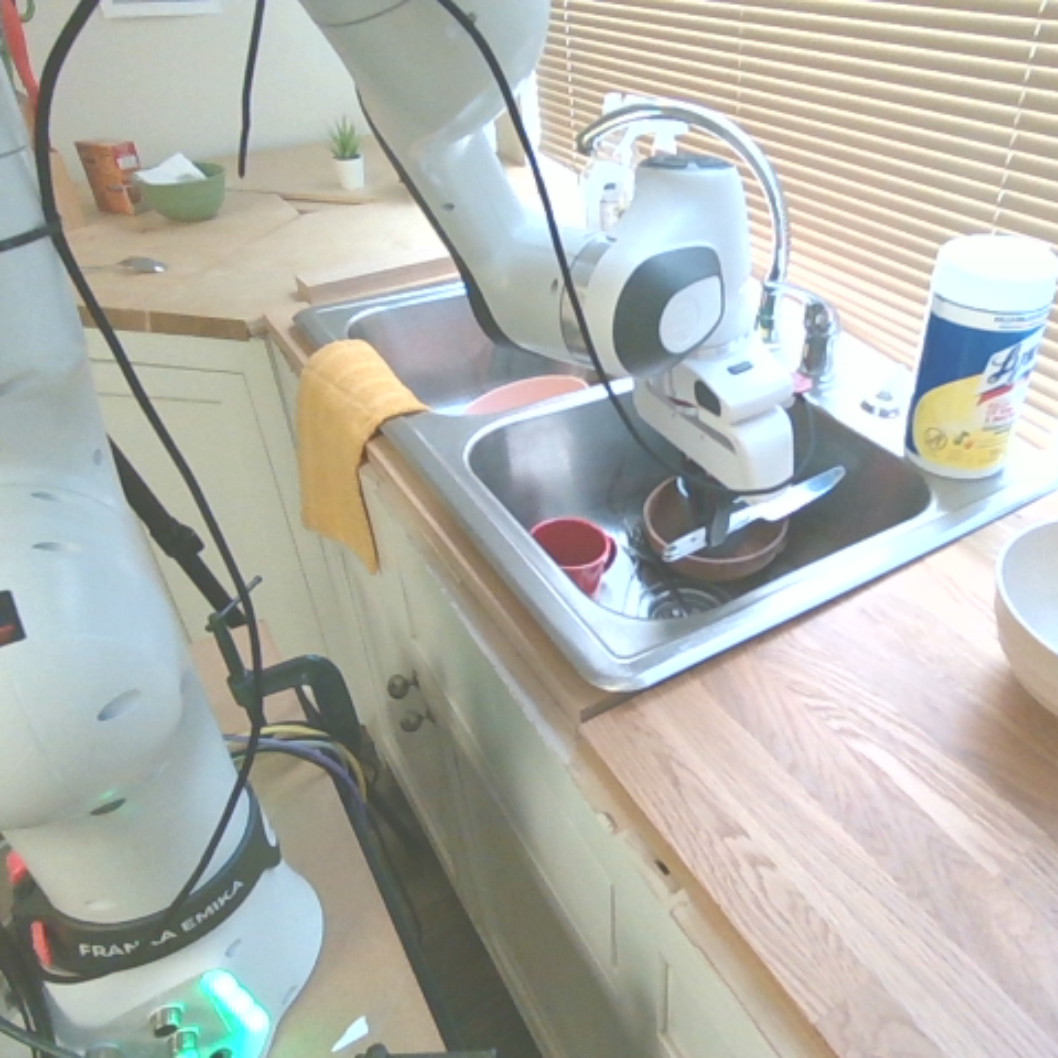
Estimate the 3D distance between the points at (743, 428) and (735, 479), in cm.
5.4
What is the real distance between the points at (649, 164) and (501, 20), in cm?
22.5
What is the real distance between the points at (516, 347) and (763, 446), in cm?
20.2
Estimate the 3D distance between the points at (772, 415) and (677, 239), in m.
0.158
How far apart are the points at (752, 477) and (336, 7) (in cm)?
41.6
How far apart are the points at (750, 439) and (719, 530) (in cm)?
16.4
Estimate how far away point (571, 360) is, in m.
0.621
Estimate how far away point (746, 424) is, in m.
0.673
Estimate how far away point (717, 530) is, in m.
0.816
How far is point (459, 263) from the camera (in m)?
0.617
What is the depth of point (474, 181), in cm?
56.8
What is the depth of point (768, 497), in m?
0.698
